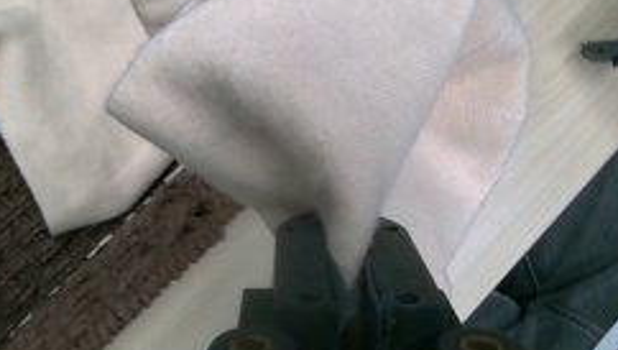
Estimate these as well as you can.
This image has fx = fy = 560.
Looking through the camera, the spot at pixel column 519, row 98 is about 0.131 m away.
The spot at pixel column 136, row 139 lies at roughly 0.258 m from the camera.
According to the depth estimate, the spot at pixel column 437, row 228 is 0.147 m from the camera.
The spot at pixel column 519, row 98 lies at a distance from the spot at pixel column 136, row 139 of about 0.181 m.
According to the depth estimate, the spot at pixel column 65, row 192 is 0.240 m from the camera.
